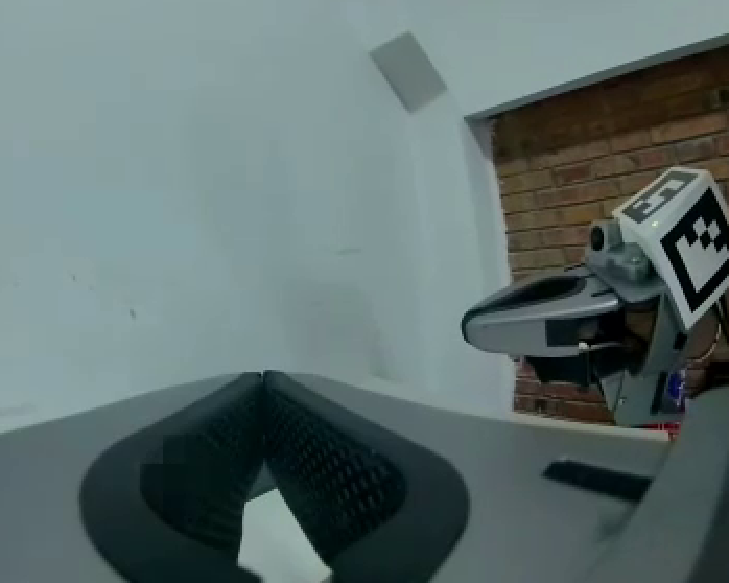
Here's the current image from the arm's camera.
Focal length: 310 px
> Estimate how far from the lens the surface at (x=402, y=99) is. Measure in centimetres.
97.4
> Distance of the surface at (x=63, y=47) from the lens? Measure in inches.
10.0
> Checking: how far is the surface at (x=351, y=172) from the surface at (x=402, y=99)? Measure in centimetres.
42.4
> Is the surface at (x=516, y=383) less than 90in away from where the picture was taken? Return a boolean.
true
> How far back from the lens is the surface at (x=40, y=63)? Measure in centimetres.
23.3
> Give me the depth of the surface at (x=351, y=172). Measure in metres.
0.784
